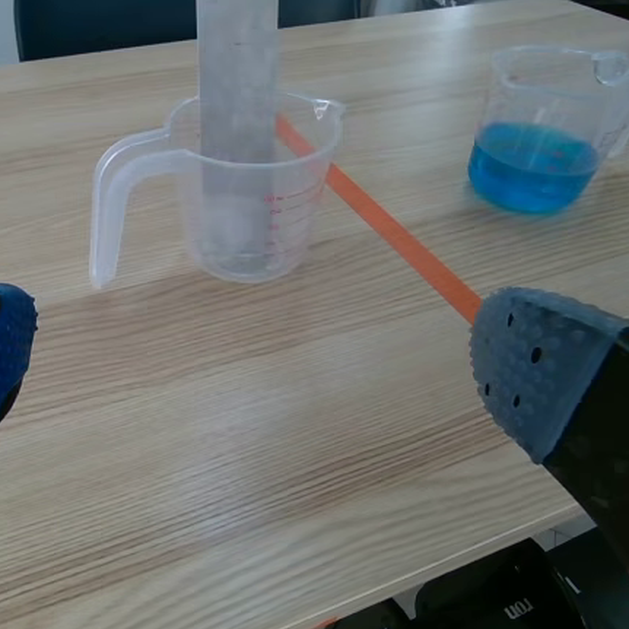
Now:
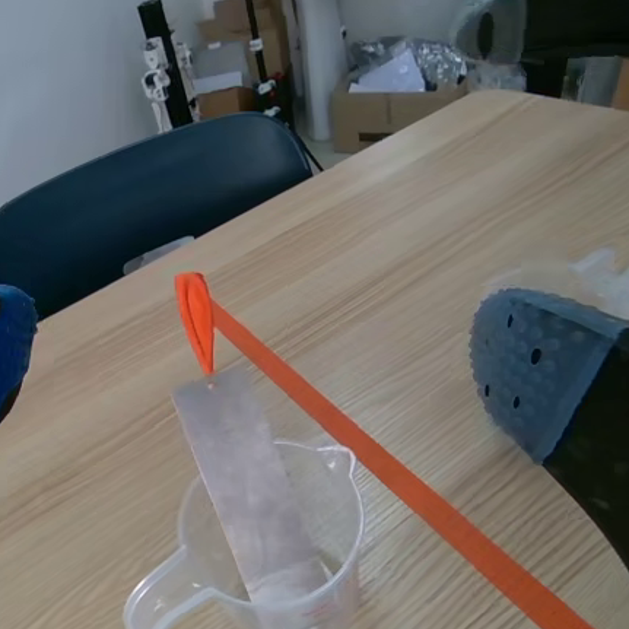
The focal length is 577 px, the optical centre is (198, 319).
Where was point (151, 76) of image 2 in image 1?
out of view
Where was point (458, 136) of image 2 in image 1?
[510, 21]
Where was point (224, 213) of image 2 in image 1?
hidden
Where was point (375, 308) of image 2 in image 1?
[386, 108]
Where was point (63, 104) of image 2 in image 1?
out of view
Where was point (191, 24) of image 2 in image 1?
out of view
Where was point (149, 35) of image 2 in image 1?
out of view
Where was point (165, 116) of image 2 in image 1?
out of view
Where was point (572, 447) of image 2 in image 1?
on the gripper
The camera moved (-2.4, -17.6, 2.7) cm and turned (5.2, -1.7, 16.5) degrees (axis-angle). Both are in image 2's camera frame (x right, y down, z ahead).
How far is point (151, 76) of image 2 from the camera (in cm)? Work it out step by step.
In image 1: out of view, so can't triangulate
Depth by eye ≈ 169.6 cm
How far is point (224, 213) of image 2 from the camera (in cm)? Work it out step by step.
In image 1: hidden, so can't triangulate
Depth by eye ≈ 75.1 cm
